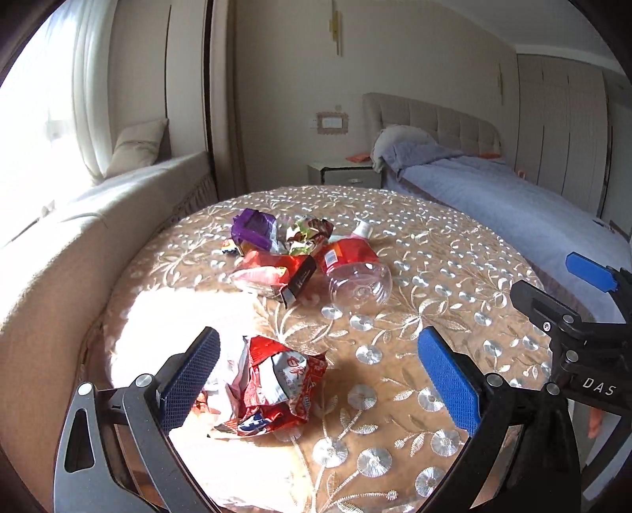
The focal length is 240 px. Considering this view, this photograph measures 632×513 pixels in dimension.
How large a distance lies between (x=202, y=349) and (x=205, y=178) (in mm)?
1306

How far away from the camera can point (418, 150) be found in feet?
5.044

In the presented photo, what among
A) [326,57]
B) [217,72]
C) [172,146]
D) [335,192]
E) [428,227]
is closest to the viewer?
[428,227]

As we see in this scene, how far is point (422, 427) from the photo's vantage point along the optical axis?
0.142 meters

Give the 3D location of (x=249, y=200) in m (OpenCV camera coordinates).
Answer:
(-0.182, -0.171, 0.620)

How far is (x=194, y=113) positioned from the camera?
1.133 meters

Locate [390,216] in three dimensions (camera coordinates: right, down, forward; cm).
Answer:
(16.1, -10.4, 50.9)

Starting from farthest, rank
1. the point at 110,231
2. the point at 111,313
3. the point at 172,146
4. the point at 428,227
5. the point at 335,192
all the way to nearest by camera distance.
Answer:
the point at 172,146 → the point at 335,192 → the point at 428,227 → the point at 110,231 → the point at 111,313

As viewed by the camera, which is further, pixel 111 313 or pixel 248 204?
pixel 248 204

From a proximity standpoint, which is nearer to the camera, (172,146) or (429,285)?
(429,285)

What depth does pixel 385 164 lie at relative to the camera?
63.66 inches

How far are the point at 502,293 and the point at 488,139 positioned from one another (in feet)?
9.530

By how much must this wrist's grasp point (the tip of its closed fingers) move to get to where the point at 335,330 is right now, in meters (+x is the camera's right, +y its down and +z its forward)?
(0.020, 0.033, 0.110)

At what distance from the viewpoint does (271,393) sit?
130mm

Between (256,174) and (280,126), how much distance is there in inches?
17.08

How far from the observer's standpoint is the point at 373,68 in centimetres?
156.4

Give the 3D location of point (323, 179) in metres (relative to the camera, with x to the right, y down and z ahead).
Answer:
(0.045, -0.587, 1.617)

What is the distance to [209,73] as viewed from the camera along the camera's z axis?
3.255 ft

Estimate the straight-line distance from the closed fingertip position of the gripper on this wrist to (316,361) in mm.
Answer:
47

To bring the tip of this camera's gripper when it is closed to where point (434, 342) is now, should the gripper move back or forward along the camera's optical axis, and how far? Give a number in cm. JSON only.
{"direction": "back", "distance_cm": 3.8}

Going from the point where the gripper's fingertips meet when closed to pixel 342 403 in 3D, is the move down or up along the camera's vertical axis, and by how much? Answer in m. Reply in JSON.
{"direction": "down", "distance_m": 0.076}

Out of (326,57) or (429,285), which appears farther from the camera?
(326,57)

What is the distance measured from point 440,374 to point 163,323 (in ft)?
0.917

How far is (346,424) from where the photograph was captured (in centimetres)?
15.4

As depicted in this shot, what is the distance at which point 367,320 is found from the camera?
252 millimetres

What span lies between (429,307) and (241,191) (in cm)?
162.6

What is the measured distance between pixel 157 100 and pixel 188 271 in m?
1.516
